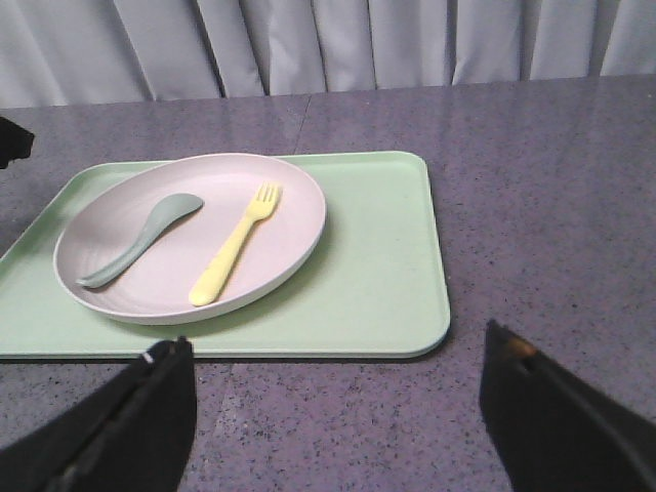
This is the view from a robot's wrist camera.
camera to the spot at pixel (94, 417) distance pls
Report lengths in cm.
8.1 centimeters, roughly.

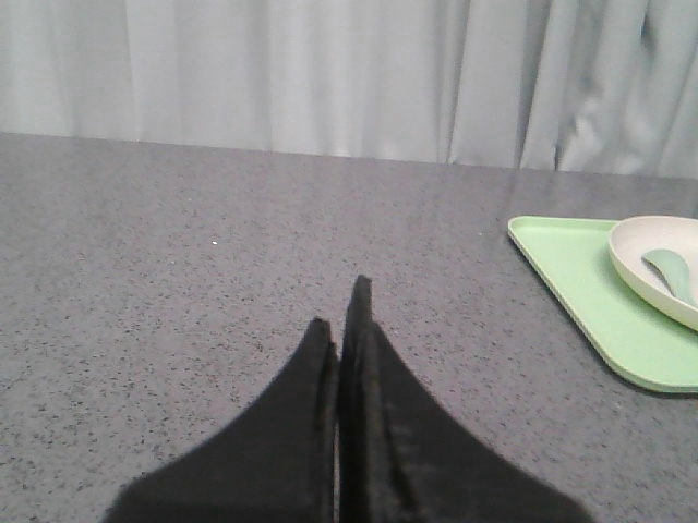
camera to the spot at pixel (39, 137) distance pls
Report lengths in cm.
73.7 centimeters, roughly.

